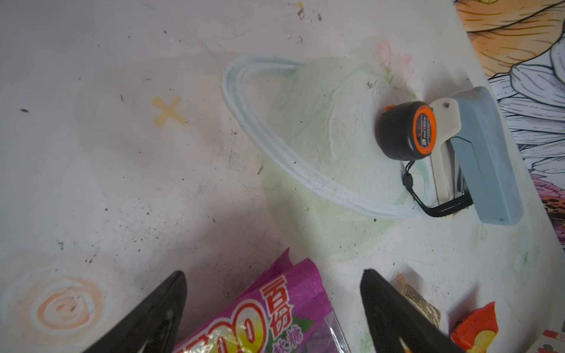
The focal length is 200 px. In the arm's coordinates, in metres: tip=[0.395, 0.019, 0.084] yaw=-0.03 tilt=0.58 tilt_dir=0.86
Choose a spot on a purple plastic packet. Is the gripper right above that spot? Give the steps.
Purple plastic packet: pixel (275, 312)
Spot straight below the gripper: (238, 233)
Error right in the picture ≈ 0.010 m
Error up in the picture ≈ -0.030 m
Picture right, in the arm's axes = (cos(yaw), sin(yaw)) = (cos(-0.03), sin(-0.03)) = (1.000, -0.030)
Picture up, in the arm's axes = (-sin(yaw), cos(yaw)) = (0.030, 1.000)
Move = error right × picture right + error up × picture up = 0.010 × (1.000, -0.030) + (-0.030) × (0.030, 1.000) = (0.009, -0.030) m
Goal = tip + move = (0.395, 0.019) + (0.009, -0.030) = (0.404, -0.011) m
Length of the move = √(0.009² + (-0.030)²) = 0.031 m
Lined up (within 0.02 m)? 0.031 ≥ 0.02, so no
